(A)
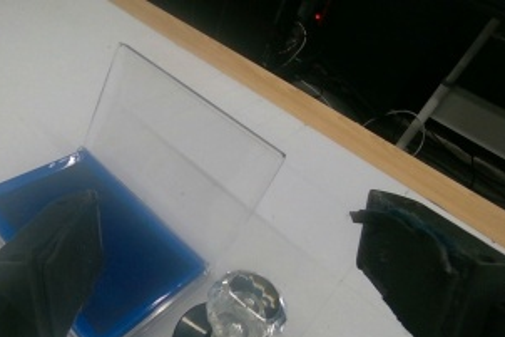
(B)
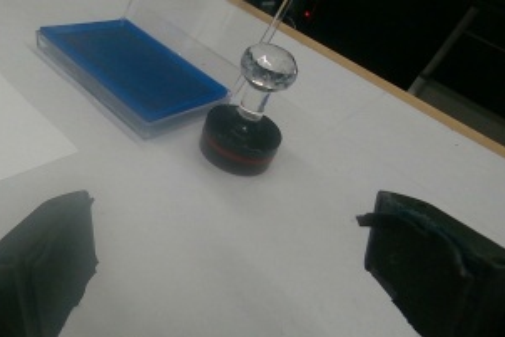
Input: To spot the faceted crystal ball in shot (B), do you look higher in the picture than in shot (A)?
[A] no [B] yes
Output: B
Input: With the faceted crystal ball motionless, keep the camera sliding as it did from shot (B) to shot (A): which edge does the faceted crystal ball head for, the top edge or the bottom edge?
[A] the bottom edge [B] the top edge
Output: A
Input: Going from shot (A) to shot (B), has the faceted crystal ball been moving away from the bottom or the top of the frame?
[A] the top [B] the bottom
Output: B
